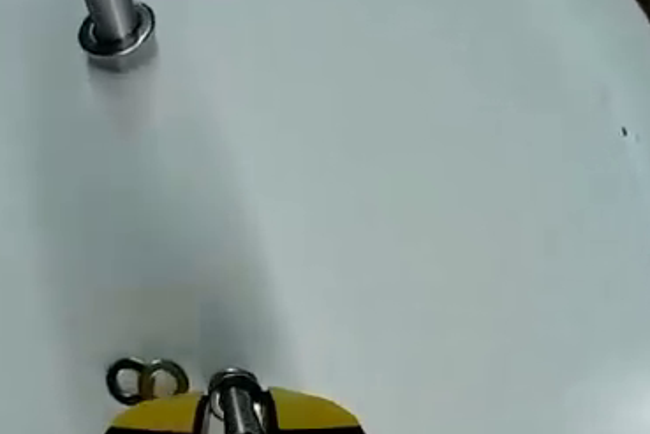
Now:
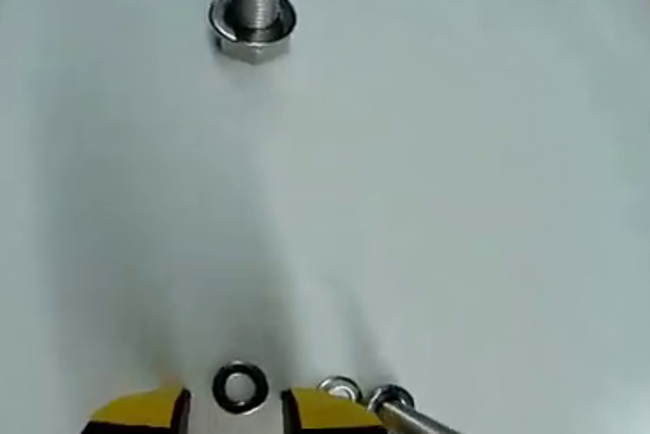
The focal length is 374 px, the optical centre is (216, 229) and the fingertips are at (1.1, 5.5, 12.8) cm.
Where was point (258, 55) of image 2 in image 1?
[121, 64]
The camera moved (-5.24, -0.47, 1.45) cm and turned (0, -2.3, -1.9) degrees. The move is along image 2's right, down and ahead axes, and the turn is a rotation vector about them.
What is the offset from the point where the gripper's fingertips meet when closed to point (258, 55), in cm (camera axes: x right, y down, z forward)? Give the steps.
Same point in image 1: (121, 64)
Lens distortion: too large to triangulate
Depth by eye ≈ 14.6 cm
Right of the camera ≈ 1.7 cm
Down from the camera ≈ -7.4 cm
From the fingertips = (right, down, depth) - fingertips = (1.7, -7.4, 14.6) - (1.1, 5.5, 12.8) = (0.6, -12.9, 1.8) cm
Between the fingers? no
